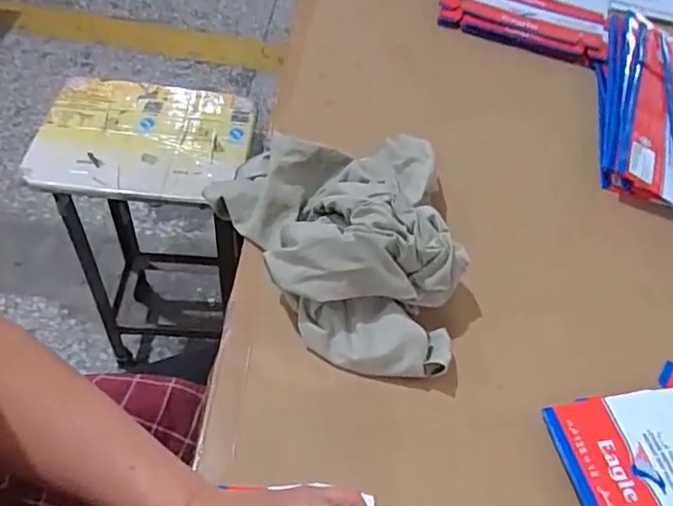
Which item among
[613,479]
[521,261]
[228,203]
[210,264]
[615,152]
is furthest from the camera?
[210,264]

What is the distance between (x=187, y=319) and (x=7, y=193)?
55.6 cm

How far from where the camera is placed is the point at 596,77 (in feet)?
2.56

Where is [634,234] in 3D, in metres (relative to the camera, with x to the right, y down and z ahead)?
(0.339, -0.021, 0.660)

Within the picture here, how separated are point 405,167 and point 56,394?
371 millimetres

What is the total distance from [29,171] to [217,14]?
149.6cm

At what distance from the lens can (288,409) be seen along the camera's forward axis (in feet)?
1.50

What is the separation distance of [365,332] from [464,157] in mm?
305

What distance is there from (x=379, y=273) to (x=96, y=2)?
1.82 m

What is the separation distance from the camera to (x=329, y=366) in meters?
0.48

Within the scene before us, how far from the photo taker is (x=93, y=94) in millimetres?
860

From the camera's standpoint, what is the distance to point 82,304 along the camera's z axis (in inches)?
51.14

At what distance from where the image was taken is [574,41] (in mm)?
828

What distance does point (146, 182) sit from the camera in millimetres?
787

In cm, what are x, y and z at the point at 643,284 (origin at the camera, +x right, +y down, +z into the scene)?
(35.8, 3.6, 67.7)

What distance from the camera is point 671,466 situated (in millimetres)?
438

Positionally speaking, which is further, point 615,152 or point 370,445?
point 615,152

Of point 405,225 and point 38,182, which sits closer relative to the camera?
point 405,225

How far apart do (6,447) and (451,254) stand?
0.34 metres

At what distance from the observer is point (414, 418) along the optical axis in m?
0.46

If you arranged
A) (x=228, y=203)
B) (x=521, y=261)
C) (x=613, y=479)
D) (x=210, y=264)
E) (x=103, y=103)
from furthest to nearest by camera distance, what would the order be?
(x=210, y=264) > (x=103, y=103) > (x=521, y=261) > (x=228, y=203) > (x=613, y=479)

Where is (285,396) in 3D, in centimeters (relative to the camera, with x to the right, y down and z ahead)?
(-4.1, 11.4, 46.1)
